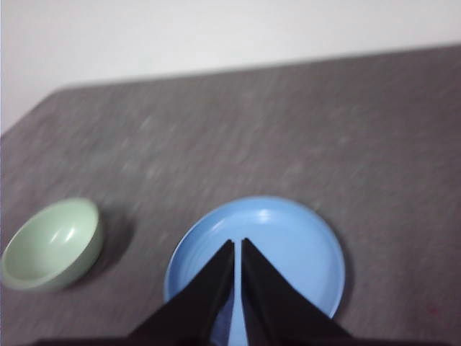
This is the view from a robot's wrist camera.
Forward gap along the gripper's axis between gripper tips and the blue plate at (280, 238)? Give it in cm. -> 23.9
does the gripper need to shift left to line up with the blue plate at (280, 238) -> No.
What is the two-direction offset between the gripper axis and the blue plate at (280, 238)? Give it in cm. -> right: 5.4, then down: 14.9
